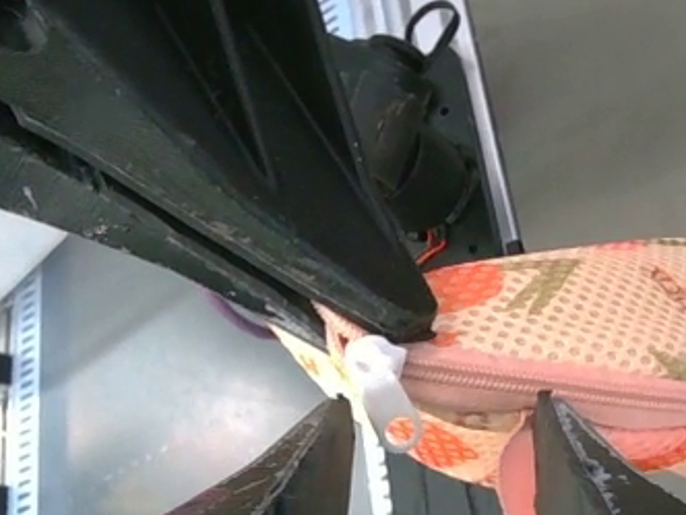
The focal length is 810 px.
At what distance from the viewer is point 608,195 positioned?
0.442 m

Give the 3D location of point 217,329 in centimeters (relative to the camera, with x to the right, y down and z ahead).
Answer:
(-9.0, 5.4, 61.1)

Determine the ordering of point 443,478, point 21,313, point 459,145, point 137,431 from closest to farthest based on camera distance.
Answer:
point 443,478, point 459,145, point 137,431, point 21,313

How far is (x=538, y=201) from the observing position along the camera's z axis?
47.2 centimetres

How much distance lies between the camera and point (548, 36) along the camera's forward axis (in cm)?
50.0

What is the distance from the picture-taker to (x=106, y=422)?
2.167 feet

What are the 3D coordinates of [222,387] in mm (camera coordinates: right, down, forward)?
(-84, 93, 592)

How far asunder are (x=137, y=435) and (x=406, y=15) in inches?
14.51

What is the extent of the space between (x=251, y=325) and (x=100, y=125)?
18.46 inches

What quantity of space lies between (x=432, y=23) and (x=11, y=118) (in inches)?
18.11

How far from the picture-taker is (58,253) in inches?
30.23

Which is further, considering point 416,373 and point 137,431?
point 137,431

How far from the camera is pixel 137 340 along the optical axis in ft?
2.183

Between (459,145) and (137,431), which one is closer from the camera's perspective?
(459,145)

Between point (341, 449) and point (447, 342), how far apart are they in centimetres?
3.1

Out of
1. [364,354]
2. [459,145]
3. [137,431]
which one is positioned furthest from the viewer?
[137,431]

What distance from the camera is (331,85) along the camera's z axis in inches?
6.41

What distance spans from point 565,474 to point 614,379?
0.183 ft

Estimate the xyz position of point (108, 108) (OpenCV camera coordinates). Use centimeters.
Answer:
(-3.4, -2.2, 12.5)

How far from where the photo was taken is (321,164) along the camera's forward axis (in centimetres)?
15.6

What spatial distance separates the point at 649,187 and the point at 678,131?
0.034 metres

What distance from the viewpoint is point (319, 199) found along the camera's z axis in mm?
148

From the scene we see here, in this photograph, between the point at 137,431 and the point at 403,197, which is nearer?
the point at 403,197
